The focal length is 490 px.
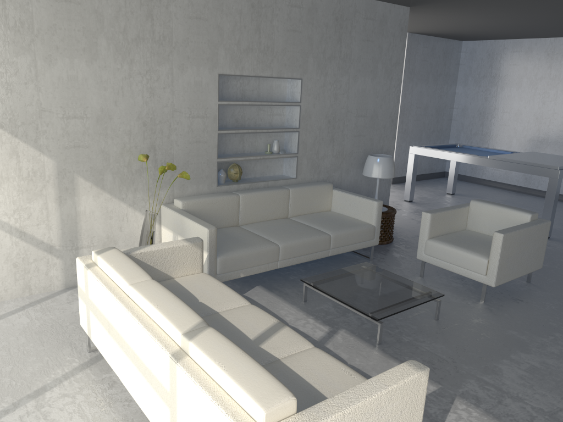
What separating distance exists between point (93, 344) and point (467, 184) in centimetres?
749

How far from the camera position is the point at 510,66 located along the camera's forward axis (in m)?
8.17

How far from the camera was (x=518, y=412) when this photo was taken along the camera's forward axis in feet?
8.47

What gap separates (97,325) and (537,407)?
7.92ft

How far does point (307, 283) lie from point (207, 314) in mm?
1115

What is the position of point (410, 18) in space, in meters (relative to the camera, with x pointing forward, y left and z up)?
(6.26, -1.66, 2.47)

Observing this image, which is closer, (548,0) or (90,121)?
(90,121)

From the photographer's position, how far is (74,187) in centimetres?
366

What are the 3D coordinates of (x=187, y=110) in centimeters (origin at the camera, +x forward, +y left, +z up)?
(407, 78, 84)

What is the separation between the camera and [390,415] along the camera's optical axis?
70.3 inches

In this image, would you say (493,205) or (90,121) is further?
(493,205)

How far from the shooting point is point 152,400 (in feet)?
6.86

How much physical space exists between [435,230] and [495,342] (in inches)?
49.0

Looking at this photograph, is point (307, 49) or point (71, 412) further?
point (307, 49)

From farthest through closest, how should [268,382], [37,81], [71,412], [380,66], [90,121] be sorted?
[380,66] → [90,121] → [37,81] → [71,412] → [268,382]

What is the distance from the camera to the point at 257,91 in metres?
4.70

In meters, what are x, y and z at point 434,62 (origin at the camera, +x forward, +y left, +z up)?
(8.45, -2.65, 2.58)

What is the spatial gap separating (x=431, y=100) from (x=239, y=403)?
8.00 m

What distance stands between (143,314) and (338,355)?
53.5 inches

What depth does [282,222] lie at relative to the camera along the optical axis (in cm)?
449

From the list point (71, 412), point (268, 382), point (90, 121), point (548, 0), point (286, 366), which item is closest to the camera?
point (268, 382)

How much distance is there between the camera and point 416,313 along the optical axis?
366 centimetres

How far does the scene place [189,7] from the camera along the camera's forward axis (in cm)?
388
